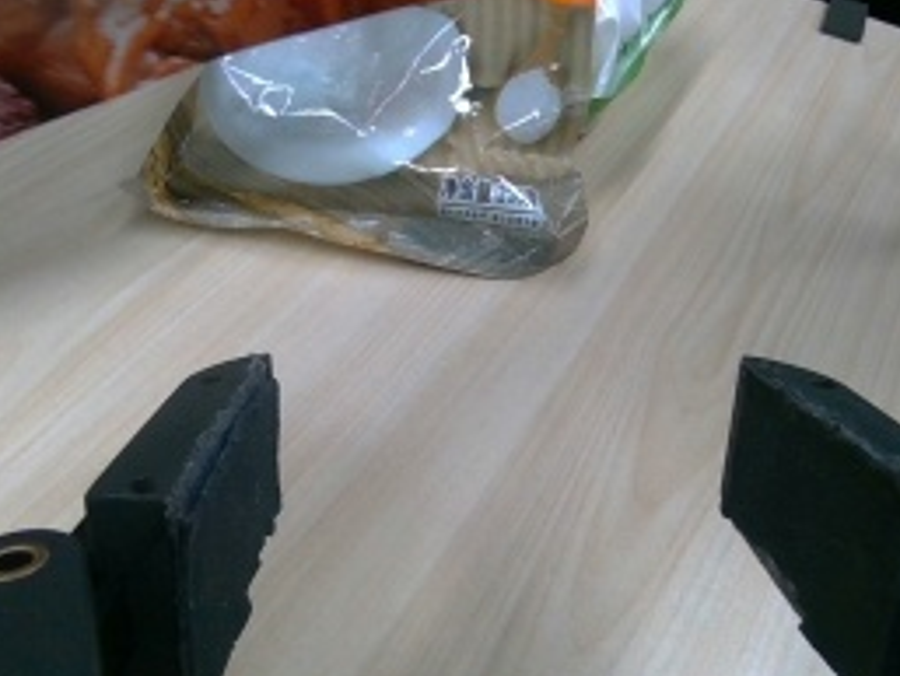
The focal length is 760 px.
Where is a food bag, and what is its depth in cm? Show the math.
Pixel: (372, 134)
Edge pixels: (182, 98), (584, 110)
Size in pixels = √((584 − 182)² + (110 − 98)²) = 402 px
True size ≈ 13.3 cm
Depth = focal length × true size / size in pixels = 760 × 13.3 / 402 = 25.1 cm
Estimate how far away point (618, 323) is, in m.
0.24
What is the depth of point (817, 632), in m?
0.08
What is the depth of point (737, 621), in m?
0.18
